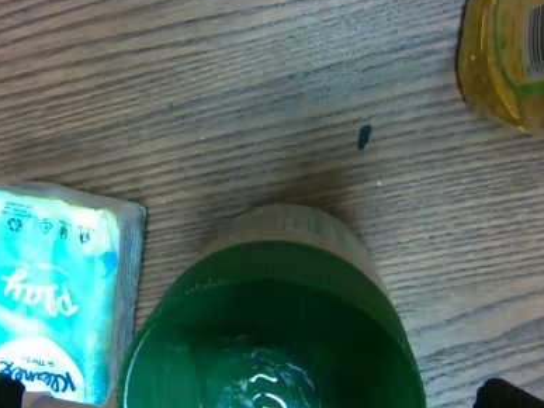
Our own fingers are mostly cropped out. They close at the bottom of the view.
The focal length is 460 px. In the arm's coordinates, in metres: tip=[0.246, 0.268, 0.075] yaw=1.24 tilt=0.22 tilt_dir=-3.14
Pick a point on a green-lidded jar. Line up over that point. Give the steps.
Green-lidded jar: pixel (273, 396)
Going straight down, the gripper lands at: (257, 400)
Offset right in the picture ≈ 0.003 m
Offset up in the picture ≈ 0.002 m
Picture right, in the arm's axes = (cos(yaw), sin(yaw)) = (cos(1.24), sin(1.24)) = (0.325, 0.946)
Picture up, in the arm's axes = (-sin(yaw), cos(yaw)) = (-0.946, 0.325)
Move = offset right * picture right + offset up * picture up = 0.003 * (0.325, 0.946) + 0.002 * (-0.946, 0.325) = (-0.001, 0.003) m
Target = tip + move = (0.246, 0.268) + (-0.001, 0.003) = (0.245, 0.271) m
Distance to move = sqrt((-0.001)^2 + 0.003^2) = 0.003 m
Already lined up (within 0.02 m)? 0.003 < 0.02, so yes
